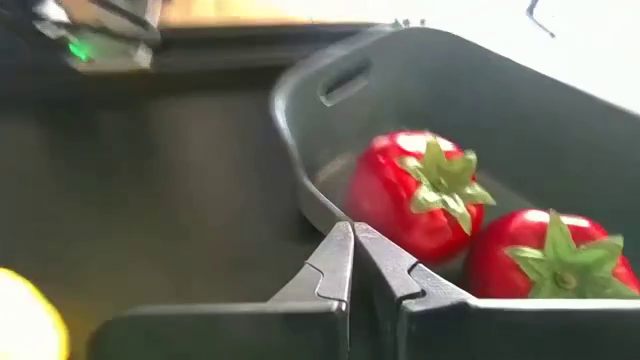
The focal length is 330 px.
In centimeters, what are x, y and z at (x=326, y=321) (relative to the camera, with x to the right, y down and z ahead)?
(0.0, 1.5, 3.5)

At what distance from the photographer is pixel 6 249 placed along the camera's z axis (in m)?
0.175

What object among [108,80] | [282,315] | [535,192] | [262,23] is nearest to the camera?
[282,315]

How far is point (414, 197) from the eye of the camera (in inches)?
5.30

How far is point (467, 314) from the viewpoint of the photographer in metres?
0.037

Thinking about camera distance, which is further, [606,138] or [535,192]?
[535,192]

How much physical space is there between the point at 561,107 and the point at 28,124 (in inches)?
13.85

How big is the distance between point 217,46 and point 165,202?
0.165m

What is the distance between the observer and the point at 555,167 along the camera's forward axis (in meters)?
0.191

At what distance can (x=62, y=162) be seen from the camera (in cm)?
21.5

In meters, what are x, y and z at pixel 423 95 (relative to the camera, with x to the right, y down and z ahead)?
(0.069, -0.061, 0.231)

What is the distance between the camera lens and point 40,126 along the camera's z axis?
0.767ft

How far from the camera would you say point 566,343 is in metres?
0.036

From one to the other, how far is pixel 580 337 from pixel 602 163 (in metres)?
0.186

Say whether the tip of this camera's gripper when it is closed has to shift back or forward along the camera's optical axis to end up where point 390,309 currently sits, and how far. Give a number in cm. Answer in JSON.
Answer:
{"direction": "back", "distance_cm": 4.4}

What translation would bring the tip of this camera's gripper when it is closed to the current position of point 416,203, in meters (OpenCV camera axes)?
(0.026, -0.009, 0.024)

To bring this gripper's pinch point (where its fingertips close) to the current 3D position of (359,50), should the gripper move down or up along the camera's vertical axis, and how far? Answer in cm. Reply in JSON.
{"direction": "up", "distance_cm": 9.8}

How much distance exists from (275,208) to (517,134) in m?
0.158

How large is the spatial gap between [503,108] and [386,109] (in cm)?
7.5

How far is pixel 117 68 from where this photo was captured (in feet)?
0.830

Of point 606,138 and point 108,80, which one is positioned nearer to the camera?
point 606,138

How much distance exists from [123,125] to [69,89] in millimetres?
57

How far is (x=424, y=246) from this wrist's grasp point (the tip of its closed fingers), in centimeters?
3.9

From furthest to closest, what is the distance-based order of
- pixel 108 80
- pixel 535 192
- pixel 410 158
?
pixel 108 80
pixel 535 192
pixel 410 158

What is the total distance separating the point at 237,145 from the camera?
240 mm

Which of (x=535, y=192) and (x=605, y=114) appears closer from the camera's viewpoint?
(x=605, y=114)

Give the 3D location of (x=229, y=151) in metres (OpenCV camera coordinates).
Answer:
(-0.070, -0.022, 0.235)
